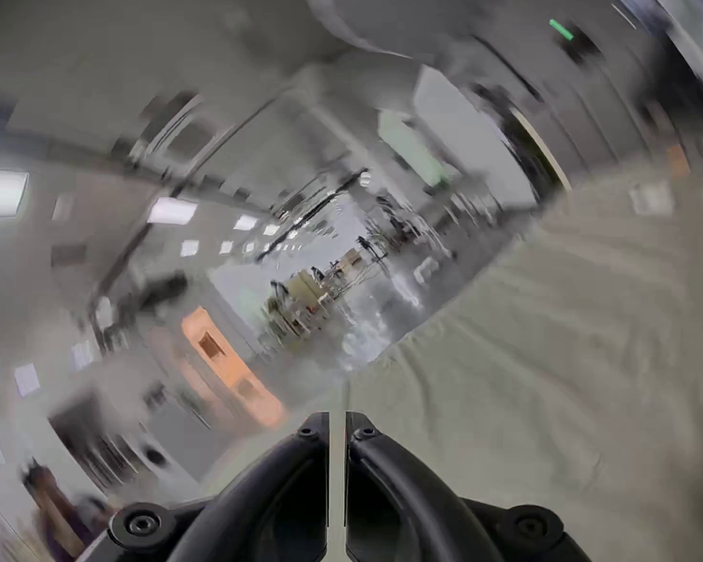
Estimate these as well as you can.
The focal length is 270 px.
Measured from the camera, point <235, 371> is twenty-two feet away.
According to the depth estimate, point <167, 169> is eleven feet from the camera.
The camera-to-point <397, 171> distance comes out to nineteen feet.
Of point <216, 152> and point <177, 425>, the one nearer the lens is point <177, 425>.
